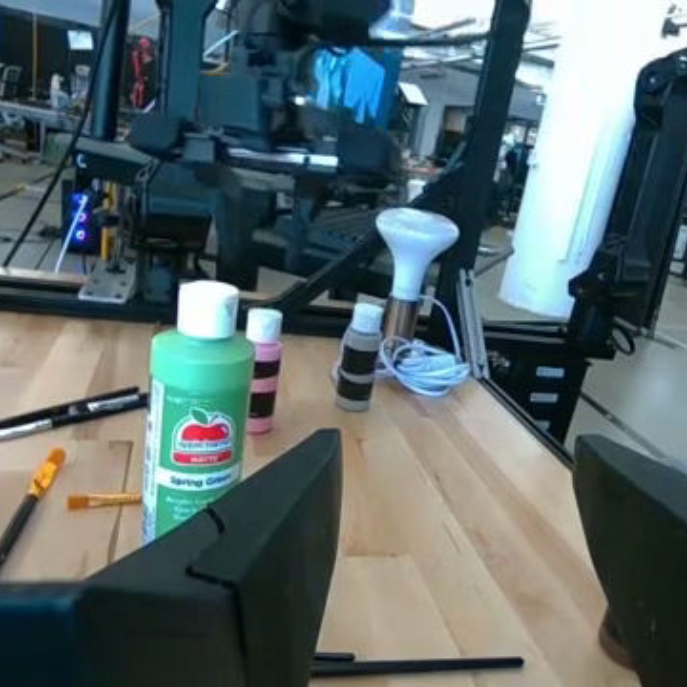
Fingertips to the green bottle near (197, 430): how far, in centimeters? Reply in plain English.
The green bottle near (197, 430) is located 21.9 centimeters from the end effector's fingertips.
